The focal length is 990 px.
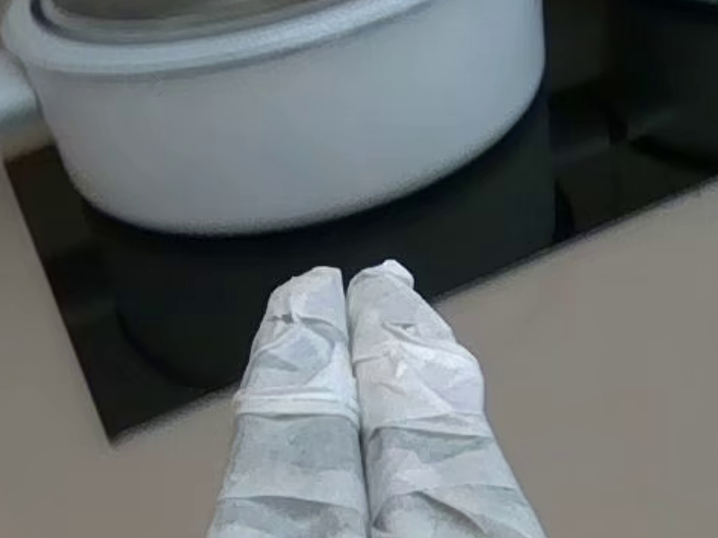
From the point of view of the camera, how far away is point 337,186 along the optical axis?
549 mm

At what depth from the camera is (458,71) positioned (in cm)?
55.0

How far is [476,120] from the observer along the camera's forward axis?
575 mm

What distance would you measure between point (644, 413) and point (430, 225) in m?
0.18

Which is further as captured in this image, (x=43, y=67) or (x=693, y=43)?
(x=693, y=43)

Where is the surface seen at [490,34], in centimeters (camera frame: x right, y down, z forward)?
(6.9, -12.5, 55.3)

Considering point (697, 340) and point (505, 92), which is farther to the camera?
point (505, 92)

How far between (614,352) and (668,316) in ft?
0.11

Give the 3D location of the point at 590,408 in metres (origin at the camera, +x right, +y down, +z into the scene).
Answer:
(0.096, 0.059, 0.420)

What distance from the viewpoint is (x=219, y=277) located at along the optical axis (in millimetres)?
543

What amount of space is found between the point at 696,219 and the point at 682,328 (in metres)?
0.09

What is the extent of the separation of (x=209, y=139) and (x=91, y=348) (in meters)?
0.13

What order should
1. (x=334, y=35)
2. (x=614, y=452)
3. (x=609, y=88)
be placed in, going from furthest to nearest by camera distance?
1. (x=609, y=88)
2. (x=334, y=35)
3. (x=614, y=452)

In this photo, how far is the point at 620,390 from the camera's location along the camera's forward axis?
42.6 centimetres

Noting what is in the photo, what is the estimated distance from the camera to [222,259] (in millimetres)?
557

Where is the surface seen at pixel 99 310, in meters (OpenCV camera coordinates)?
(-0.144, 0.023, 0.537)

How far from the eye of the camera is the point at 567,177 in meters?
0.57

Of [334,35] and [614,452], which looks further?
[334,35]

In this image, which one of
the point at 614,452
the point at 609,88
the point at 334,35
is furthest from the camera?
the point at 609,88

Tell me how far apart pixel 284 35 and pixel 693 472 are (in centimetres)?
26.8

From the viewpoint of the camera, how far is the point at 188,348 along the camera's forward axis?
1.627 feet

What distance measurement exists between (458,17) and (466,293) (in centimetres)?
14.6

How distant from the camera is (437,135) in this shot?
56.1 centimetres
